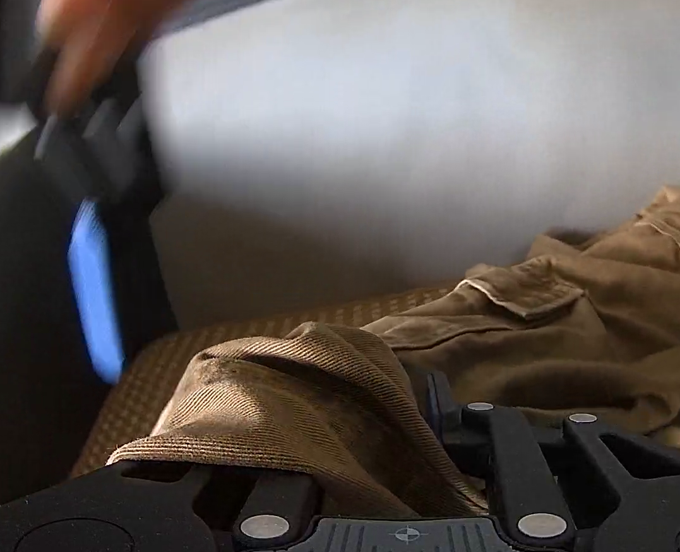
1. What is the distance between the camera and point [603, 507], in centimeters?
6.2 cm.
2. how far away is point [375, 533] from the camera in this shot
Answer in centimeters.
6.0 cm.
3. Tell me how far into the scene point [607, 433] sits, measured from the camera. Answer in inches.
3.0 in.
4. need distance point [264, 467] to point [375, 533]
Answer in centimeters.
2.4 cm.
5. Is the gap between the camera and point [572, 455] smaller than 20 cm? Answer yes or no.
Yes.
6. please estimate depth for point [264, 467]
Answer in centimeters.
7.5 cm.
